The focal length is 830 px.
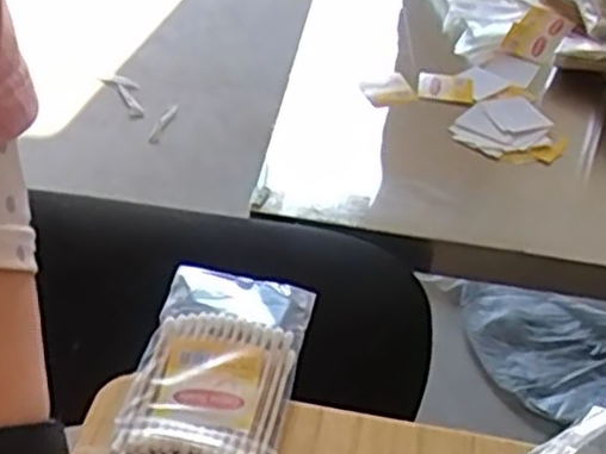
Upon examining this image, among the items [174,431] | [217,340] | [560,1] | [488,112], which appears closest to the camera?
[174,431]

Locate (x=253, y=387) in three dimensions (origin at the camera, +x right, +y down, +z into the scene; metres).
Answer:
(-0.021, 0.067, 0.342)

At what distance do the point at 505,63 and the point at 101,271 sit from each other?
39.0cm

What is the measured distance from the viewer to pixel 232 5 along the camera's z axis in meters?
1.792

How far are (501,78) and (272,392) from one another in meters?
0.425

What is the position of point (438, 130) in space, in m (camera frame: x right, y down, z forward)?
(0.102, -0.073, 0.631)

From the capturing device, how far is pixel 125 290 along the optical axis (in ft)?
1.627

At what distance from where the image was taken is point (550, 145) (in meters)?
0.607

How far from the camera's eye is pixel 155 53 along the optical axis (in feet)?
5.155

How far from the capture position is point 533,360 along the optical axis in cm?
106.5

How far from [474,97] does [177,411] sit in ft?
1.366

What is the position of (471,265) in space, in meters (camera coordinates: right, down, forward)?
(0.109, 0.025, 0.537)

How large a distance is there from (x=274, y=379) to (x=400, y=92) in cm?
36.7

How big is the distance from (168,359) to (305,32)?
1382 millimetres

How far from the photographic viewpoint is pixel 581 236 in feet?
1.767

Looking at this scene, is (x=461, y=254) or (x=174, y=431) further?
(x=461, y=254)

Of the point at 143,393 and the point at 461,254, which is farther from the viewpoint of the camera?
the point at 461,254

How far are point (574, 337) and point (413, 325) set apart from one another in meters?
0.630

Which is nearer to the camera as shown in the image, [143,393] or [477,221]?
[143,393]

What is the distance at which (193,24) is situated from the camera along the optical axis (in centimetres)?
169.8

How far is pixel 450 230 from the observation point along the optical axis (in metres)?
0.534

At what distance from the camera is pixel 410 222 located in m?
0.537

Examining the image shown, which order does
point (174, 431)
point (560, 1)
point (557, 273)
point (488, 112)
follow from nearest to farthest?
1. point (174, 431)
2. point (557, 273)
3. point (488, 112)
4. point (560, 1)
